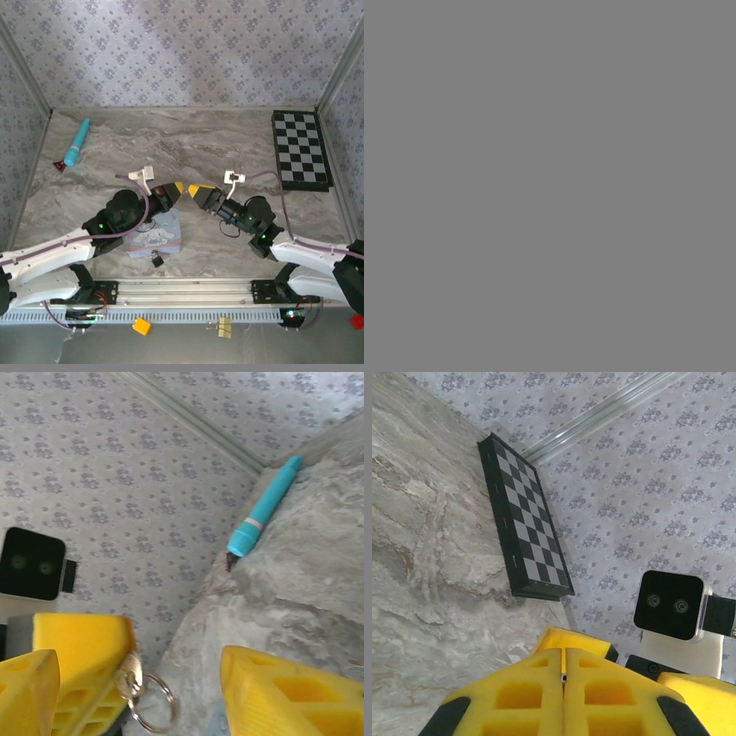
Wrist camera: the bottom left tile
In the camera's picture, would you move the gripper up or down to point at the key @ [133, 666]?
down
